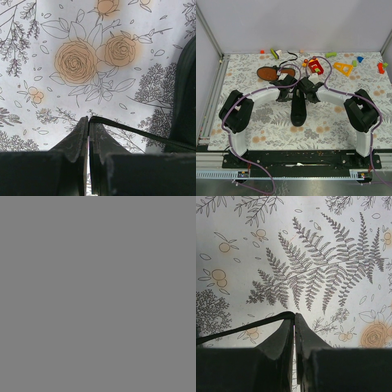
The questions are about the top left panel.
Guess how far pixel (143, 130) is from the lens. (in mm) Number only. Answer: 173
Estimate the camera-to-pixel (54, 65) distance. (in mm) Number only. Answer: 162
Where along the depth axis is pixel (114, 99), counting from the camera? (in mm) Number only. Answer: 166
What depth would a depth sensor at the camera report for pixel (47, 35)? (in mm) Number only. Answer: 155
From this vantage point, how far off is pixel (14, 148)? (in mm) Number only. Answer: 192
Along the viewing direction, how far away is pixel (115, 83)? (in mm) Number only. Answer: 162
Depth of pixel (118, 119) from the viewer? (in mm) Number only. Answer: 172
